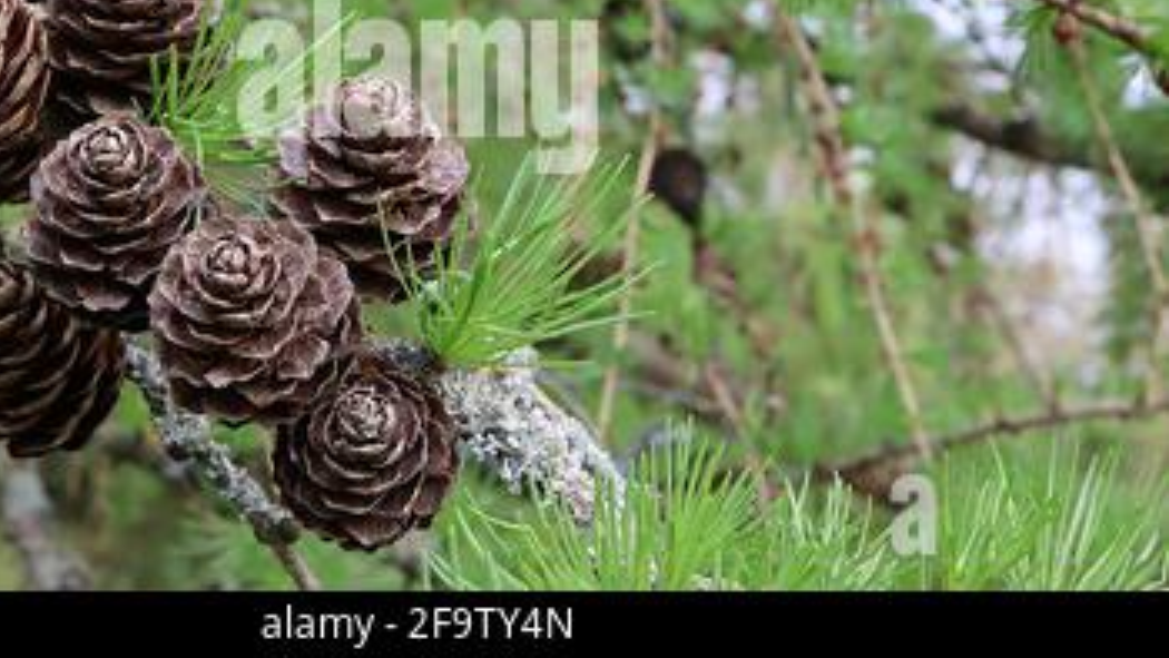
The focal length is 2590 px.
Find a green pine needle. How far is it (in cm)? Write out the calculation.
Location: (522, 272)
Edge pixels: (432, 349), (619, 175)
Span in the image = √((619 - 432)² + (349 - 175)²) = 255 px
Real span ≈ 3.0 cm
Depth = focal length × real span / span in the image = 2590 × 3.0 / 255 = 30.5 cm
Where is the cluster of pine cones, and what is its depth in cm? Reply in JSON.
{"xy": [71, 138], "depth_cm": 30.4}
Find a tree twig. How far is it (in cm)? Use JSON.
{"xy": [836, 182], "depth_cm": 51.8}
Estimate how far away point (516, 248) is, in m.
0.30
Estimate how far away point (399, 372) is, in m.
0.30
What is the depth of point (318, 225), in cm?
30.8
